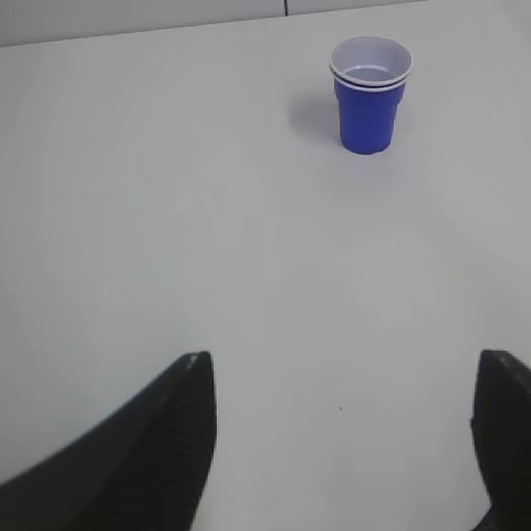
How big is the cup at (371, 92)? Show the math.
Actual size: about 10.5 cm
Edges: (371, 37), (371, 153)
Apparent size = 153 - 37 = 116 px
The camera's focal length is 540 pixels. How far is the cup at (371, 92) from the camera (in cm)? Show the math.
Distance from the camera = focal length * actual size / apparent size = 540 * 10.5 / 116 = 48.9 cm
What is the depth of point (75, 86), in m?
0.584
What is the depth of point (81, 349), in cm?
39.1
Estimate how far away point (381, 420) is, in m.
0.361
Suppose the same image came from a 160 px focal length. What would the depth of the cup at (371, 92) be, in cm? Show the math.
Distance from the camera = focal length * actual size / apparent size = 160 * 10.5 / 116 = 14.5 cm
